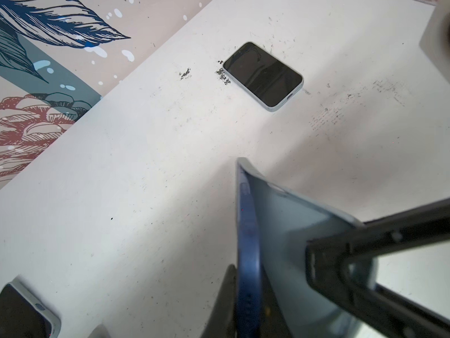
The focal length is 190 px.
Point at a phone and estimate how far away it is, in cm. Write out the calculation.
Pixel: (270, 81)
Edges: (248, 92), (276, 58)
Apparent span = √((276 − 248)² + (92 − 58)²) = 44 px
Real span ≈ 7.4 cm
Distance = focal length × real span / apparent span = 190 × 7.4 / 44 = 32.0 cm
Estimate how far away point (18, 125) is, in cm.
41.3
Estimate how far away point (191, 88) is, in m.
0.38
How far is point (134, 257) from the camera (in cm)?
27.9
